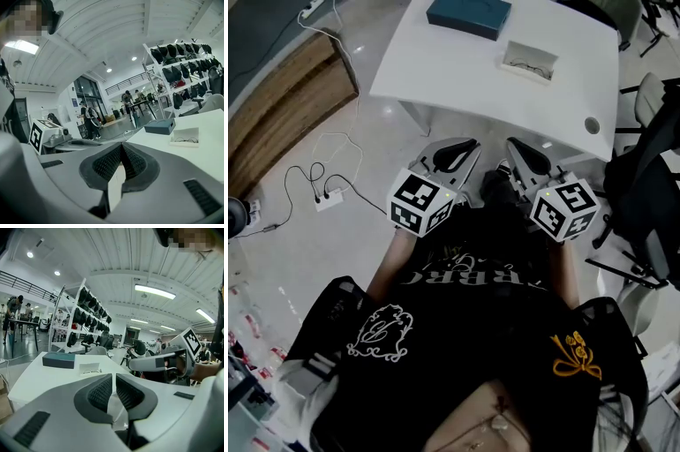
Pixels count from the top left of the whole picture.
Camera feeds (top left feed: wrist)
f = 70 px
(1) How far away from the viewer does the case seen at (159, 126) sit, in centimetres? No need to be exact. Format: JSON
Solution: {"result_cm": 43}
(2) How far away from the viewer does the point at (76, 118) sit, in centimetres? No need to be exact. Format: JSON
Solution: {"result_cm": 307}
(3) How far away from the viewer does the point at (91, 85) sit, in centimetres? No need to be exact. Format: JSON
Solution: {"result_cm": 589}
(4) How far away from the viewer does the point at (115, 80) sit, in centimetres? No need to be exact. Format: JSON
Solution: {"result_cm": 591}
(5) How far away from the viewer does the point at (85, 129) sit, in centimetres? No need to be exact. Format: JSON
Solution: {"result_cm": 333}
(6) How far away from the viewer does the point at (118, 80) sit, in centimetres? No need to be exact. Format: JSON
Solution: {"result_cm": 582}
